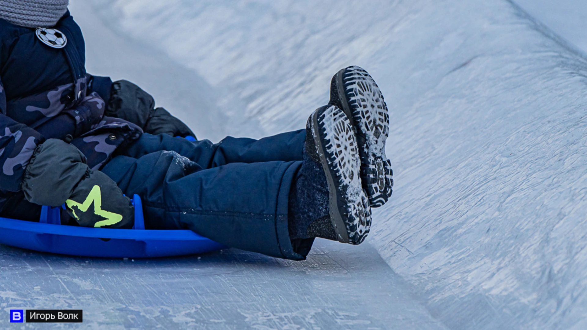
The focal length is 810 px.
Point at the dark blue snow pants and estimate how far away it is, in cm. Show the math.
Location: (216, 187)
Opposite edges: (103, 168), (286, 199)
Apparent span = √((286 - 103)² + (199 - 168)²) = 186 px
True span ≈ 26.6 cm
Distance from the camera = focal length · true span / apparent span = 810 · 26.6 / 186 = 115.8 cm
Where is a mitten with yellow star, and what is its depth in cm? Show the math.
Location: (75, 187)
Opposite edges: (30, 158), (132, 223)
Apparent span = √((132 - 30)² + (223 - 158)²) = 121 px
True span ≈ 16.2 cm
Distance from the camera = focal length · true span / apparent span = 810 · 16.2 / 121 = 108.4 cm
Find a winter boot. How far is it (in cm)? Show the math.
Location: (366, 128)
Opposite edges: (350, 66), (385, 201)
Apparent span = √((385 - 350)² + (201 - 66)²) = 139 px
True span ≈ 19.2 cm
Distance from the camera = focal length · true span / apparent span = 810 · 19.2 / 139 = 111.9 cm
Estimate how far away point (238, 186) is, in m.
1.13
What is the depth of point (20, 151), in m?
1.08
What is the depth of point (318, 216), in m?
1.08
